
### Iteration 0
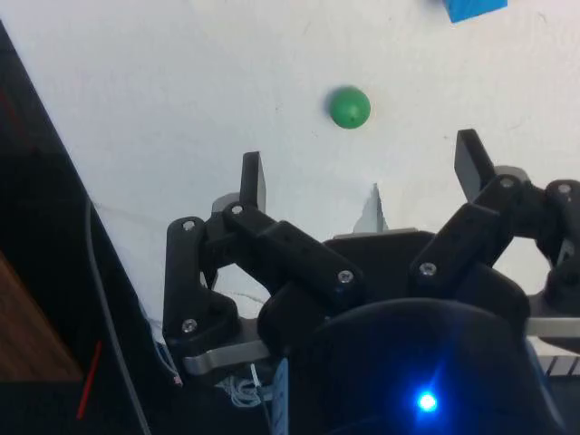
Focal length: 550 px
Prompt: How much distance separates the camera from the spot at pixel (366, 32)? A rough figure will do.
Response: around 22 in

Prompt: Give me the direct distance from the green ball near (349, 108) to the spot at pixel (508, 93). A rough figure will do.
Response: around 7 in


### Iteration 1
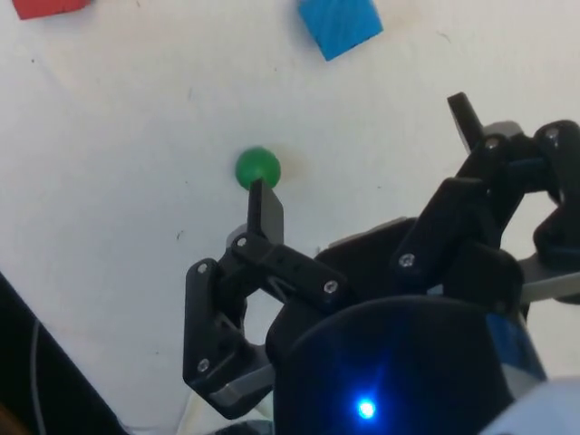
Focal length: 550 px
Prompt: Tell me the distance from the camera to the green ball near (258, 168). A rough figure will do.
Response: around 20 in

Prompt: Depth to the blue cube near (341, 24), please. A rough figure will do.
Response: around 16 in

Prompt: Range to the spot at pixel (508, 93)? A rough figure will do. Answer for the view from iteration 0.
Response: around 24 in


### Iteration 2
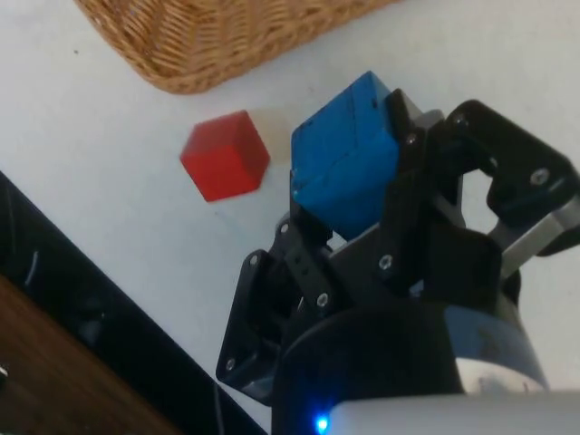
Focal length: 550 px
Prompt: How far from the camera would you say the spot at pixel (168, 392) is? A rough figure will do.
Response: around 34 in

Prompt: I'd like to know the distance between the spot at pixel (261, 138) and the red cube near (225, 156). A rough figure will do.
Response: around 2 in

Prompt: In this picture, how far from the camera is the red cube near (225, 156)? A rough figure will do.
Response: around 17 in

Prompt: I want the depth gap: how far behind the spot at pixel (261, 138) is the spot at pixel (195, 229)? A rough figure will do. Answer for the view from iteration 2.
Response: around 3 in


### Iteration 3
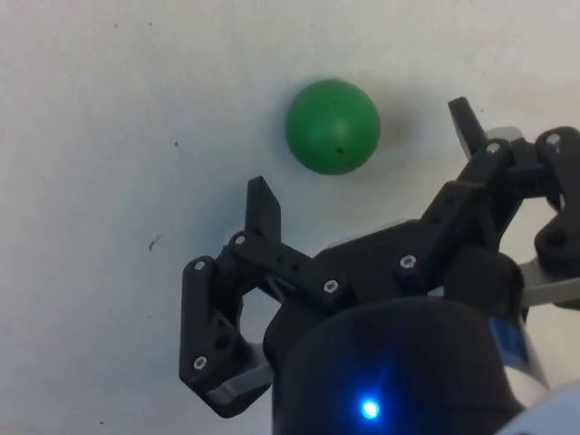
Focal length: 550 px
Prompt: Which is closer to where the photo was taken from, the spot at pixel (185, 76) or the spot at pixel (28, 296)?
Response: the spot at pixel (185, 76)

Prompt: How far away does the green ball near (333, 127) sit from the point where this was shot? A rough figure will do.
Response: around 9 in

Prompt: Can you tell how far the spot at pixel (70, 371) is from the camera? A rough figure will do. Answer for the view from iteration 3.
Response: around 16 in


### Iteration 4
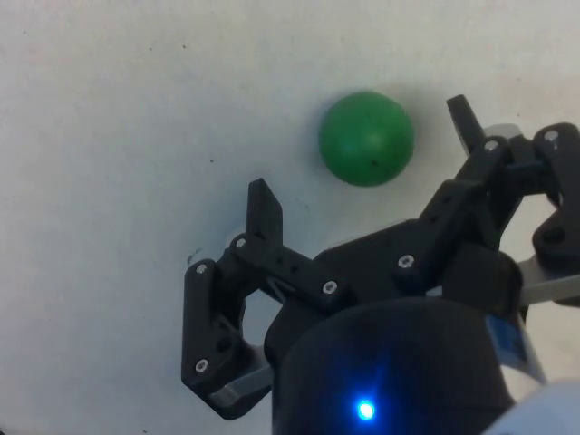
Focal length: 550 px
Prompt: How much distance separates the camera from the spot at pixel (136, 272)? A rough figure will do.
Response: around 14 in

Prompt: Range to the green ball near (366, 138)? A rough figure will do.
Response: around 9 in

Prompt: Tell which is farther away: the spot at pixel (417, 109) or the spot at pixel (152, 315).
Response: the spot at pixel (152, 315)

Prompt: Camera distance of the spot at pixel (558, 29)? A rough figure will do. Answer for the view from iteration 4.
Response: around 10 in

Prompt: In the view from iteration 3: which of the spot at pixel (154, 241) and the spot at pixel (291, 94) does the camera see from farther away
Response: the spot at pixel (154, 241)


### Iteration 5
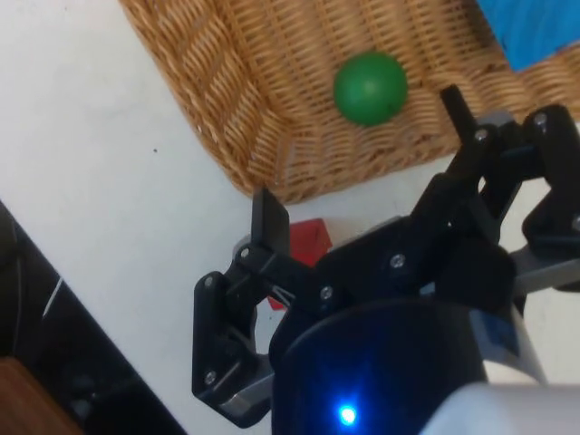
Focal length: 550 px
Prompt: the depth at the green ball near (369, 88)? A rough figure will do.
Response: around 13 in

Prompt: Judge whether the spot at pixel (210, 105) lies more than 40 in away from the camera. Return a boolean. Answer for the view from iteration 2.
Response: false

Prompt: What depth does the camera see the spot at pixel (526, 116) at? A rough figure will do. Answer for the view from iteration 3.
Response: around 11 in

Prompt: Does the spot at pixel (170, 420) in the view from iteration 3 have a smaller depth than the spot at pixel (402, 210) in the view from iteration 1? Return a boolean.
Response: true

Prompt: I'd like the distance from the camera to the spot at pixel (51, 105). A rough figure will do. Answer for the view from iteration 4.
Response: around 11 in

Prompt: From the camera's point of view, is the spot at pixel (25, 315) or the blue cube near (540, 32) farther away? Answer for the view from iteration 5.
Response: the spot at pixel (25, 315)

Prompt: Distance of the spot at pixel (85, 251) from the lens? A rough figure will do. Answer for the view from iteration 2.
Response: around 24 in

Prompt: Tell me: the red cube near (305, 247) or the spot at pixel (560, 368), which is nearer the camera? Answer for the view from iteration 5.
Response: the red cube near (305, 247)

